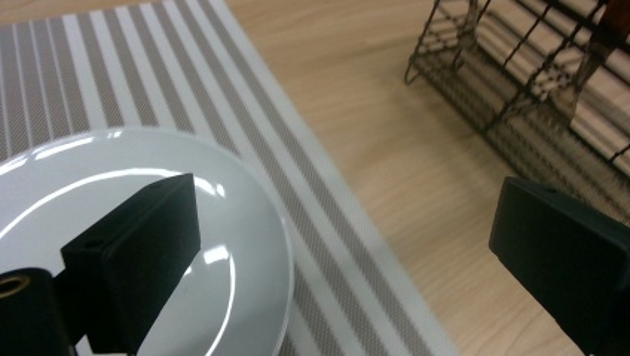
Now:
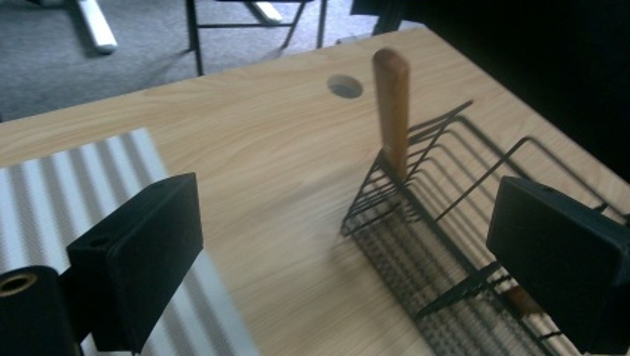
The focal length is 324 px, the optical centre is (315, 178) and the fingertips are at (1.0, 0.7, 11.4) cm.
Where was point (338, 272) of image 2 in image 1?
[402, 110]
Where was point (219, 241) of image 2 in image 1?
[288, 76]
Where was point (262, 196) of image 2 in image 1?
[328, 49]
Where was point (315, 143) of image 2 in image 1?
[377, 15]
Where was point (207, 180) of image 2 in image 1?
[276, 33]
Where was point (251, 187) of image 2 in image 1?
[318, 42]
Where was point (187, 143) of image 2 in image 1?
[257, 6]
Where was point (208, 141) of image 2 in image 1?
[276, 6]
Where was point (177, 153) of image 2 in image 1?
[248, 12]
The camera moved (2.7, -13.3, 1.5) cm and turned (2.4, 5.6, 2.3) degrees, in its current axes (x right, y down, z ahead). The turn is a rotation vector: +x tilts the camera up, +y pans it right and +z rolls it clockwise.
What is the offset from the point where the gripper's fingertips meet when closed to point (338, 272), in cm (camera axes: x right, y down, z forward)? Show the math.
Same point in image 1: (402, 110)
Lens distortion: small
Corrected for the turn = (402, 110) rotated by (-2.4, -5.6, -2.3) degrees = (366, 123)
Parallax in y = 123 - 272 = -149 px
Pixels from centre = 123 - 178 = -55 px
Depth = (focal length * move down - pixels from centre * move ahead) / parallax = (324 * (-13.3) - (-55) * 1.5) / (-149) = (-4309.2 - (-82.5)) / (-149) = -4226.7 / (-149) = 28.4 cm
Right of the camera = (x - centre x) * depth / focal length = (338 - 315) * 28.4 / 324 = 2.0 cm
Down from the camera = (y - centre y) * depth / focal length = (272 - 178) * 28.4 / 324 = 8.2 cm
From the fingertips = (right, down, depth) - fingertips = (2.0, 8.2, 28.4) - (1.0, 0.7, 11.4) = (1.0, 7.5, 17.0) cm
Would closing now pinch that exact spot? no
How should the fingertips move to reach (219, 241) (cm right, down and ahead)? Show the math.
Same point in image 1: (288, 76)
Lens distortion: small
Corrected for the turn = (288, 76) rotated by (-2.4, -5.6, -2.3) degrees = (252, 91)
Parallax in y = 91 - 241 = -150 px
Pixels from centre = 91 - 178 = -87 px
Depth = (focal length * move down - pixels from centre * move ahead) / parallax = (324 * (-13.3) - (-87) * 1.5) / (-150) = (-4309.2 - (-130.5)) / (-150) = -4178.7 / (-150) = 27.9 cm
Right of the camera = (x - centre x) * depth / focal length = (219 - 315) * 27.9 / 324 = -8.3 cm
Down from the camera = (y - centre y) * depth / focal length = (241 - 178) * 27.9 / 324 = 5.4 cm
From the fingertips = (right, down, depth) - fingertips = (-8.3, 5.4, 27.9) - (1.0, 0.7, 11.4) = (-9.3, 4.7, 16.5) cm
Would closing now pinch that exact spot? no
